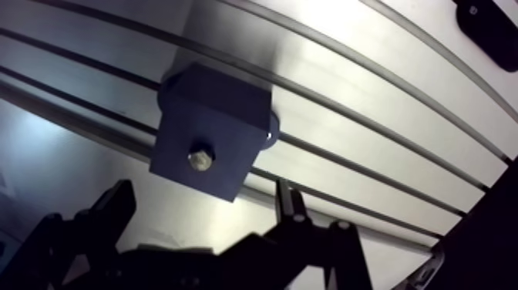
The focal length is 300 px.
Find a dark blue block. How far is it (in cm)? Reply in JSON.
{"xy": [214, 107], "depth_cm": 19.7}
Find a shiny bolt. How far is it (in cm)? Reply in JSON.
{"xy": [200, 159], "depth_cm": 20.7}
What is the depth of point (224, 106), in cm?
20.3
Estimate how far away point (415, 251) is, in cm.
35.9
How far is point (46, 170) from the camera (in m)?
0.321
